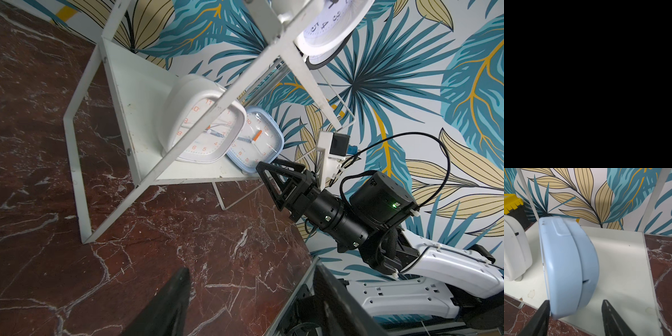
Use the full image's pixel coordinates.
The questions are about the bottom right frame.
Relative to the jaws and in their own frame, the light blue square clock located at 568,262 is 0.6 cm left, 5.0 cm up and 0.5 cm back.
